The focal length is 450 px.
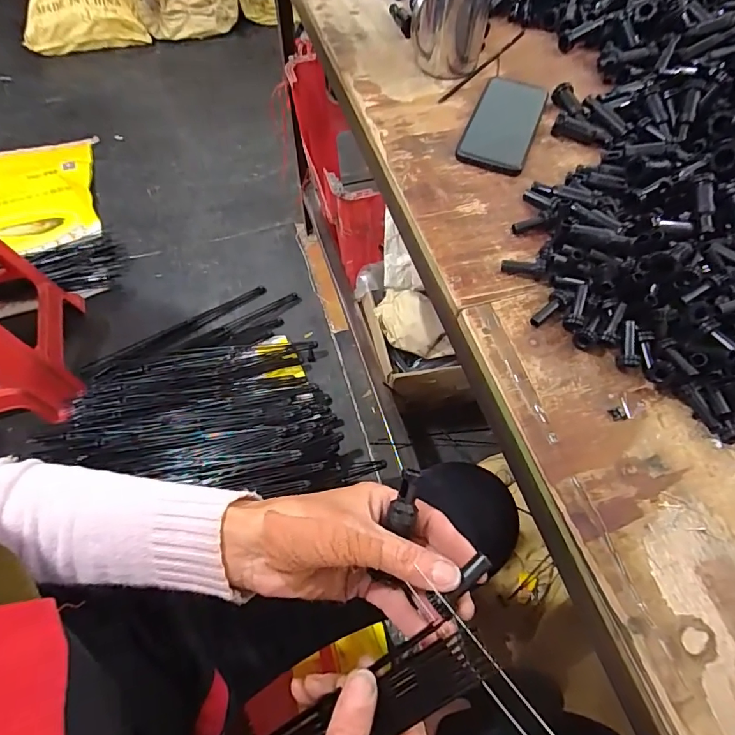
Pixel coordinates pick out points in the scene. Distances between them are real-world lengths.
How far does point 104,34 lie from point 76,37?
112 mm

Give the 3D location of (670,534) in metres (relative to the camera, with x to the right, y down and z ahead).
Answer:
(0.211, 0.117, 0.313)

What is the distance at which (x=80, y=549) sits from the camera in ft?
0.979

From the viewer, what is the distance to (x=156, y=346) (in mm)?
1174

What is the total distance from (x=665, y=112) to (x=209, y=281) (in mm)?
1148

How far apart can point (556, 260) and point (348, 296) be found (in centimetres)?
75.4

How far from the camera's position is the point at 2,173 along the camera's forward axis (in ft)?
4.733

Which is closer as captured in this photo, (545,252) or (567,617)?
(545,252)

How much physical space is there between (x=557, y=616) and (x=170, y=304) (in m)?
1.207

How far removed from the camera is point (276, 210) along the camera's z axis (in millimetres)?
1420

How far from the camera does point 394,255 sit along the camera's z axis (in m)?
0.796

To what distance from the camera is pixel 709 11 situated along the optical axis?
1.802 ft

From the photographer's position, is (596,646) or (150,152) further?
(150,152)

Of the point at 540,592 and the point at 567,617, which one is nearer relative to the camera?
the point at 567,617

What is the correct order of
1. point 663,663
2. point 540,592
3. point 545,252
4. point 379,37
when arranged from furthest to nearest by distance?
1. point 540,592
2. point 379,37
3. point 545,252
4. point 663,663

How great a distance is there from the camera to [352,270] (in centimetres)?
114.6

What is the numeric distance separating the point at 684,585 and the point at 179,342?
1164 millimetres

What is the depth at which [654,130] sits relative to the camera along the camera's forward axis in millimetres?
483

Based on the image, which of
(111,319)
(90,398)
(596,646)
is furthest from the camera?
(111,319)

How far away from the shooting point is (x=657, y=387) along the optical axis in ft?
1.202

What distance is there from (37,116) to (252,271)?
1.065 meters

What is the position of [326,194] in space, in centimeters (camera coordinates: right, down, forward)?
(-8.2, -35.0, 90.8)

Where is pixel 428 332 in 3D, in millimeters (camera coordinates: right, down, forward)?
(125, -72, 926)
